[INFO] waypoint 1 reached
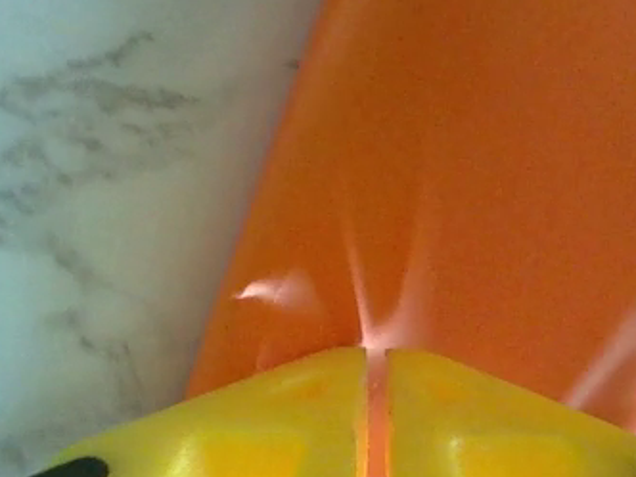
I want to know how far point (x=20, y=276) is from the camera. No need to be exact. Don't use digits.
seven centimetres

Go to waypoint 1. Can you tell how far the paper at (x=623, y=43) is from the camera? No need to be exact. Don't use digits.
nine centimetres

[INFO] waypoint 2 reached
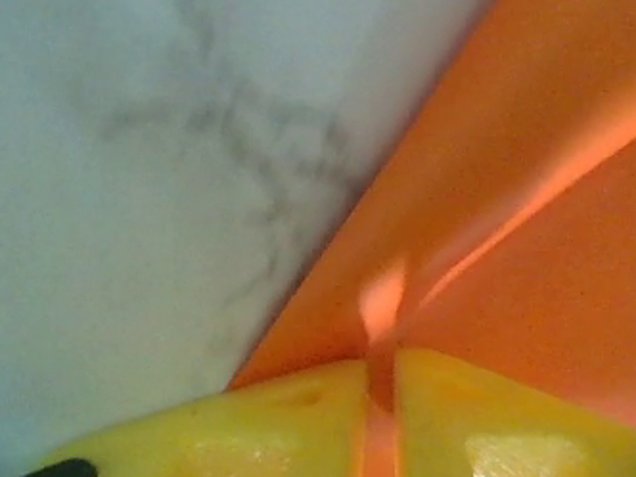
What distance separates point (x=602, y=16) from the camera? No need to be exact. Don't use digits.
eight centimetres

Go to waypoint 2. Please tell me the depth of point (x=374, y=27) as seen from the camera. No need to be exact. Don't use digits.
six centimetres

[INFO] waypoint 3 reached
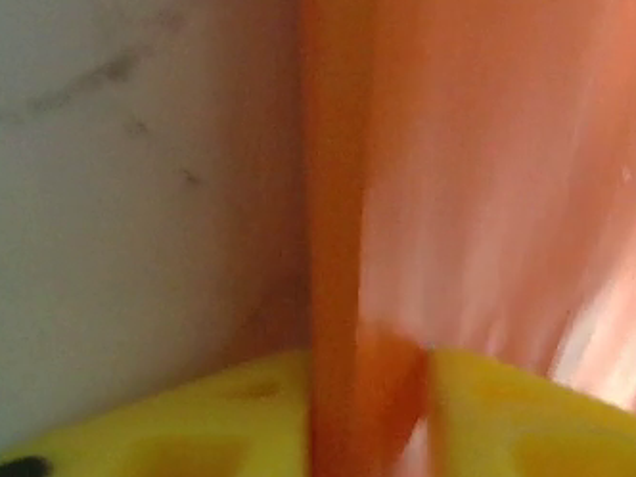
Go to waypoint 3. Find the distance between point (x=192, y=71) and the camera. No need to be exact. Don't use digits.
seven centimetres

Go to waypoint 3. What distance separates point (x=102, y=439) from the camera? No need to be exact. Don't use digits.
seven centimetres

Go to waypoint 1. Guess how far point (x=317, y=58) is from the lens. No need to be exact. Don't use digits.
seven centimetres

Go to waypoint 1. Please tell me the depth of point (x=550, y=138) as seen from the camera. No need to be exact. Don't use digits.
nine centimetres

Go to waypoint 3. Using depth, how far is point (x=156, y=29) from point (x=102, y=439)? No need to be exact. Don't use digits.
four centimetres

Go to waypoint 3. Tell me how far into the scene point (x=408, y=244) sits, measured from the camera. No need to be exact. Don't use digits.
ten centimetres

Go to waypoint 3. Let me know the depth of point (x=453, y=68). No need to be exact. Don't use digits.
nine centimetres

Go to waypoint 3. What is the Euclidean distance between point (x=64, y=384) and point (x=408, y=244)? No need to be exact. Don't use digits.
four centimetres

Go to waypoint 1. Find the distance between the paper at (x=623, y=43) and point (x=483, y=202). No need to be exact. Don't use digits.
three centimetres

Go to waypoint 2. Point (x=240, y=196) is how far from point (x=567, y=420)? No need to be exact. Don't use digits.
four centimetres

